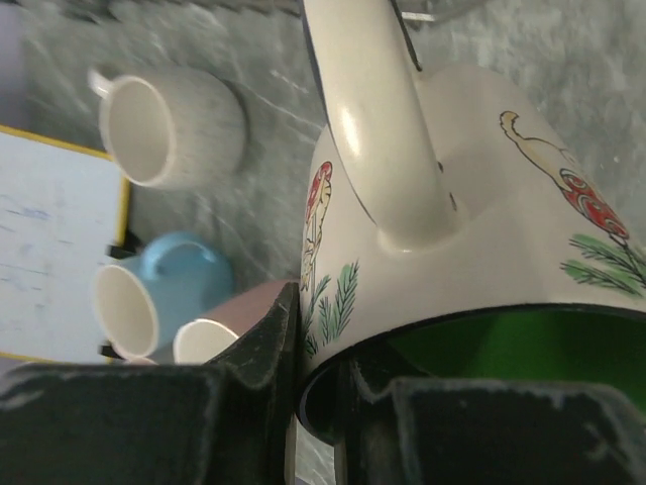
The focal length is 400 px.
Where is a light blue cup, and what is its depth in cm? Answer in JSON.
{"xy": [148, 293], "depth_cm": 30.3}
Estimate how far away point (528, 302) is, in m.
0.071
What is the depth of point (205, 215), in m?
0.394
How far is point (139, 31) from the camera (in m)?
0.373
